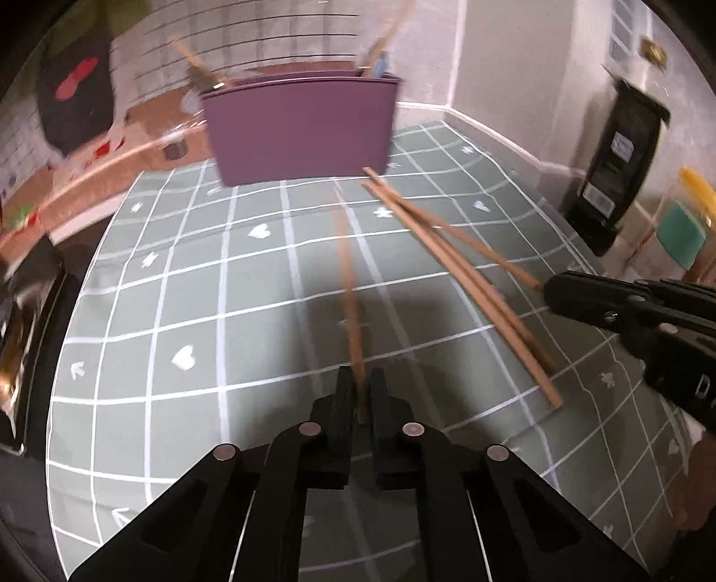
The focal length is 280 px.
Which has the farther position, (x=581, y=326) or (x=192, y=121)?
(x=192, y=121)

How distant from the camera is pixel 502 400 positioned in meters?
0.122

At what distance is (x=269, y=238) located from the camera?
19.1 cm

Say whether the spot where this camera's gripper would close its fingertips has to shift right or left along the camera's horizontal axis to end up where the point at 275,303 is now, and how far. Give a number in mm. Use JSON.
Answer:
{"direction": "left", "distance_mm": 49}

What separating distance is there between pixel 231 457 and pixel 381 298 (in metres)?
0.120

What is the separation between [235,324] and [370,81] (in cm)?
21.7

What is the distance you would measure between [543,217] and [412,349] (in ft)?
0.638

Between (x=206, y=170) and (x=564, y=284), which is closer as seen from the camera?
(x=564, y=284)

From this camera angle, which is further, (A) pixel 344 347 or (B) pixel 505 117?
(B) pixel 505 117

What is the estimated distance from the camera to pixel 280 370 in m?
0.131

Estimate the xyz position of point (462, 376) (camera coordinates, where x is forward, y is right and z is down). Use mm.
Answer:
(132, 53, 38)

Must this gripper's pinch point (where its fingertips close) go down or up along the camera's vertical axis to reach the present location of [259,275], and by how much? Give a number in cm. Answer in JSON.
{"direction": "up", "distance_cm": 5.2}

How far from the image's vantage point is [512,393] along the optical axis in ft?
0.408

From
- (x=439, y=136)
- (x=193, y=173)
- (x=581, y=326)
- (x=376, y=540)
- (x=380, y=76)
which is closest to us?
(x=376, y=540)

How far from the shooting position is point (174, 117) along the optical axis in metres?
0.231

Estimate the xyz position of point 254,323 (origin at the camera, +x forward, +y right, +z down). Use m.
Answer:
(0.148, -0.059, 0.012)

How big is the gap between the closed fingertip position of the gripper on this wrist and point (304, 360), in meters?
0.029

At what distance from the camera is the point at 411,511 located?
90 mm

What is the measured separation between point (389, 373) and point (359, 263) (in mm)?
77

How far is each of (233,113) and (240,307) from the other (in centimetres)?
17.8

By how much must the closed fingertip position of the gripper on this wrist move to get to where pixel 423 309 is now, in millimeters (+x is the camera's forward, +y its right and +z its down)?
(28, 38, -31)

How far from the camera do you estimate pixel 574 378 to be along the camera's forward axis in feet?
0.417

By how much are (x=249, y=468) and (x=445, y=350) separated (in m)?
0.112

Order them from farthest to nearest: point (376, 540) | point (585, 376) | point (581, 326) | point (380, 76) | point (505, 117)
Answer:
1. point (505, 117)
2. point (380, 76)
3. point (581, 326)
4. point (585, 376)
5. point (376, 540)

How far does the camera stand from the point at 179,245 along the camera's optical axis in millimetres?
187

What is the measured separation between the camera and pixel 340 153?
235 mm

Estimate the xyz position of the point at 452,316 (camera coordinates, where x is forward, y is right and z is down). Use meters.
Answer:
(0.156, 0.055, 0.008)
